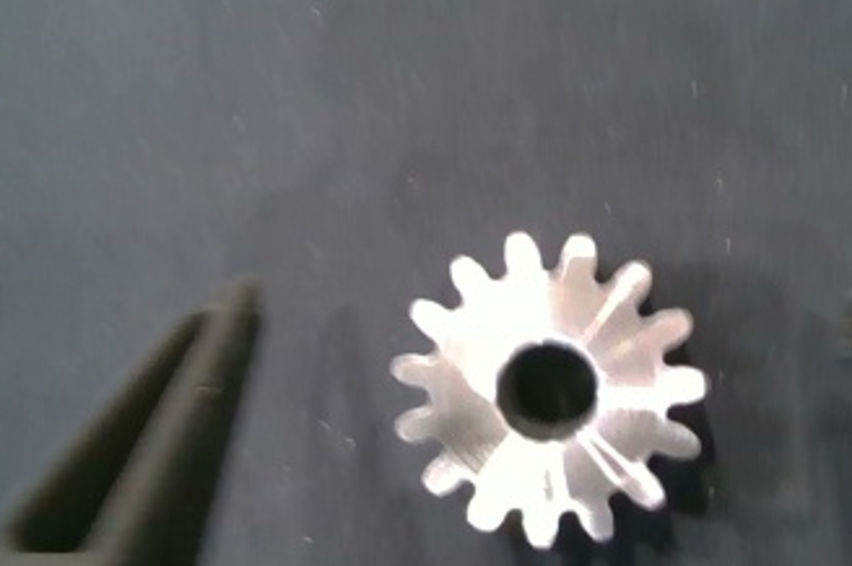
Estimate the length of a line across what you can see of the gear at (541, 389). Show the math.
True size ≈ 4.7 cm
Edges: (408, 384), (701, 396)
Apparent size = √((701 - 408)² + (396 - 384)²) = 293 px
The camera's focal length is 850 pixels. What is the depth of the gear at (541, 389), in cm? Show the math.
Depth = focal length × true size / apparent size = 850 × 4.7 / 293 = 13.6 cm
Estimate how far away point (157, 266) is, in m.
0.177
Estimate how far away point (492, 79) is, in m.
0.168
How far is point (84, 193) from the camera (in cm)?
17.9
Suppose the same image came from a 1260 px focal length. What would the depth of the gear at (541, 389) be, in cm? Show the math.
Depth = focal length × true size / apparent size = 1260 × 4.7 / 293 = 20.2 cm
